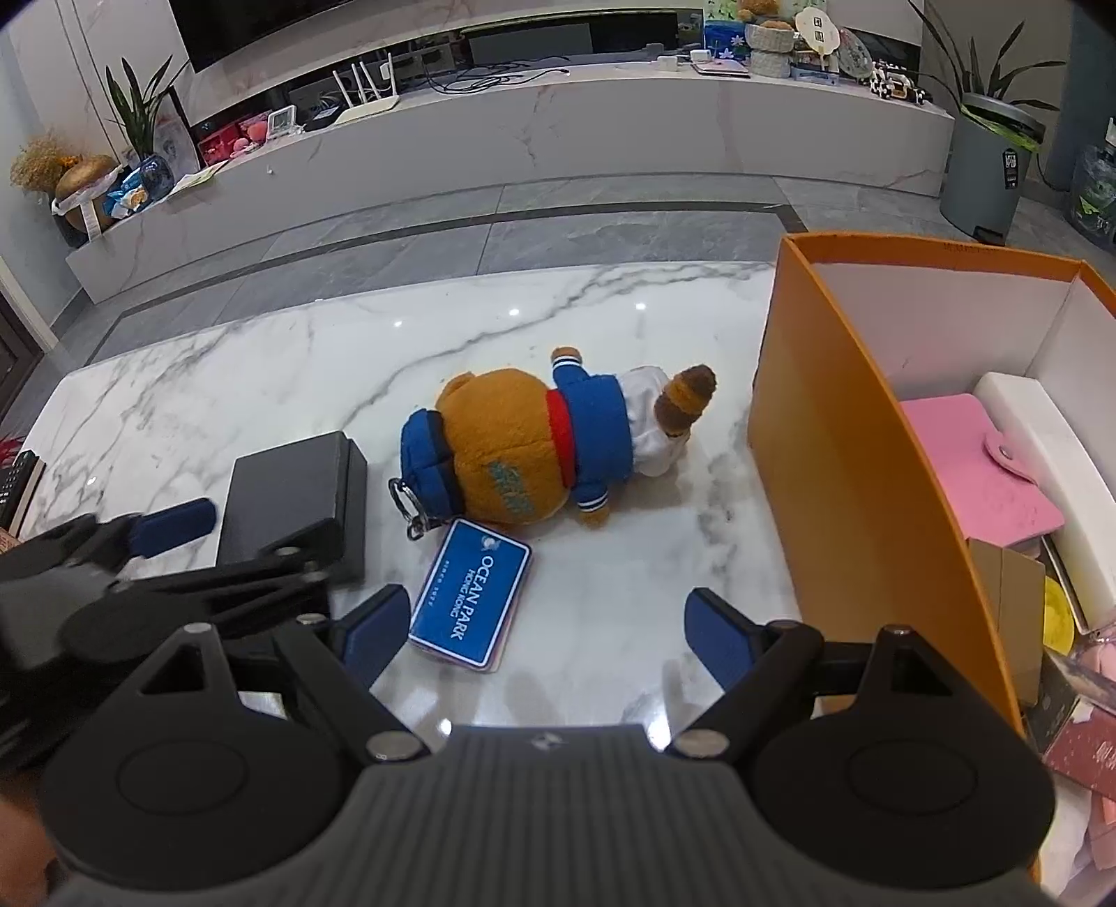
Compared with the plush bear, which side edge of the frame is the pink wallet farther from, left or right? left
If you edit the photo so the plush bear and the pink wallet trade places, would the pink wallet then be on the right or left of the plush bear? left
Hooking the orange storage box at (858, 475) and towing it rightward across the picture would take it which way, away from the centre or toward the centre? away from the centre
